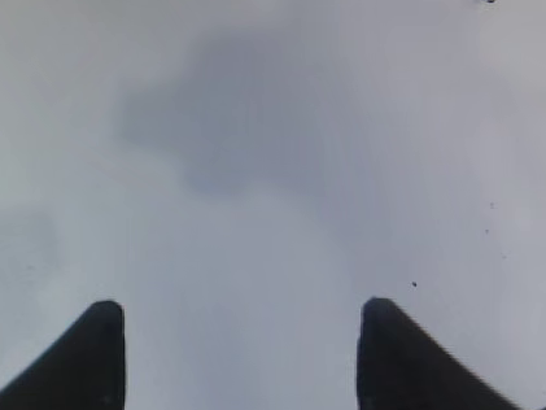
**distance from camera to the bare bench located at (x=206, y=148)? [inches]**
Around 9.6 in

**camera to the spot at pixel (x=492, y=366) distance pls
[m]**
Around 0.264 m

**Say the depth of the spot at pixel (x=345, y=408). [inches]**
Around 9.8 in

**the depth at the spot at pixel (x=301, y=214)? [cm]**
Around 25.1 cm

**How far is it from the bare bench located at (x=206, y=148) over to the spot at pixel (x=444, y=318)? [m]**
Around 0.115 m

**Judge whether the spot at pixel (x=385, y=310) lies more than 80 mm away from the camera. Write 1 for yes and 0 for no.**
1

